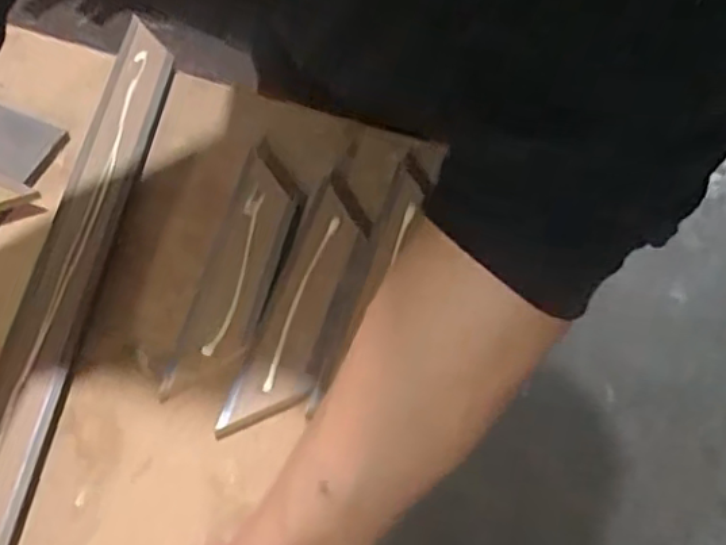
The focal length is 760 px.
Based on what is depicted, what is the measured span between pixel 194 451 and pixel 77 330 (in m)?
0.11

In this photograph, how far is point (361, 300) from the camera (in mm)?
472

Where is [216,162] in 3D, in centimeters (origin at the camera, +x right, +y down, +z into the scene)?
(-10.4, -7.7, 52.8)

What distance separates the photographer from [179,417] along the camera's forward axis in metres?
0.43

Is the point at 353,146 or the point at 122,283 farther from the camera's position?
the point at 353,146

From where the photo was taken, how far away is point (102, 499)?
409mm

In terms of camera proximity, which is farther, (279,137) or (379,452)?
(279,137)

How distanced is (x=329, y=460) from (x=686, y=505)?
123.4 centimetres

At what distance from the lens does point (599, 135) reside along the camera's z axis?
1.030ft

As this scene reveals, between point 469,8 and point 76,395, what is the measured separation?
0.35m

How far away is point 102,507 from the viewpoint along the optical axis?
0.41 metres

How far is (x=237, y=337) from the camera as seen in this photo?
45.7cm

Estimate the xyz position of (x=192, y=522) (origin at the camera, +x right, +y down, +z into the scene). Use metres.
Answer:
(-0.095, 0.139, 0.407)

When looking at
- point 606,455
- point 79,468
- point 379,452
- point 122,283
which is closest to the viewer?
point 379,452

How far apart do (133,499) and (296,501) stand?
0.13 m

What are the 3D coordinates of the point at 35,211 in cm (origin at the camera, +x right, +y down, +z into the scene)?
(-22.6, -4.2, 50.4)

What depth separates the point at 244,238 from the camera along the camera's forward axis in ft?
1.60

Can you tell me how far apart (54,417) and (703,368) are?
4.412 feet

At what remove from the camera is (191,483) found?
41.7 centimetres

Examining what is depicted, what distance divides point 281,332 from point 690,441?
1.19m

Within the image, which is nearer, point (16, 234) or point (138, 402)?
point (138, 402)

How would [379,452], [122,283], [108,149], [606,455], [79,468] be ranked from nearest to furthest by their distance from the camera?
[379,452] → [79,468] → [122,283] → [108,149] → [606,455]

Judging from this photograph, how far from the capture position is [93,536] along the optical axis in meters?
0.40
